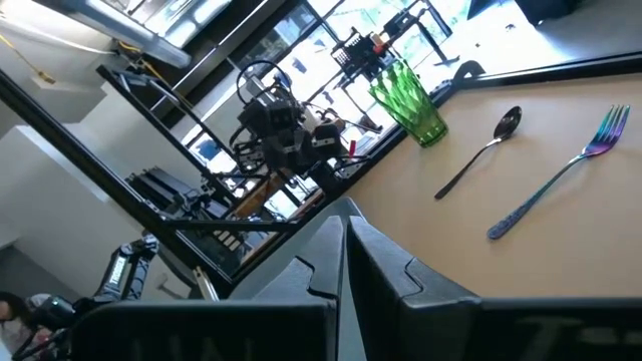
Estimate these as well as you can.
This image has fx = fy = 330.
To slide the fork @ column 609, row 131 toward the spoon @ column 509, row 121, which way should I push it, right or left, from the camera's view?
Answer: left
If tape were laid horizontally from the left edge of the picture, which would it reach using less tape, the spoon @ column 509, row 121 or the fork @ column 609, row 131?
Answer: the spoon
